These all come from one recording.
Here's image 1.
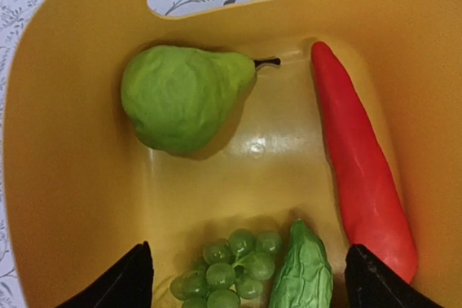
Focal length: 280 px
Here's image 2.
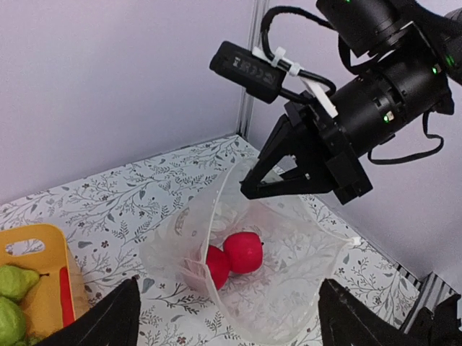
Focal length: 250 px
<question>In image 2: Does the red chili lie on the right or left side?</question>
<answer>left</answer>
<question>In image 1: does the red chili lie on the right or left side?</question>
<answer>right</answer>
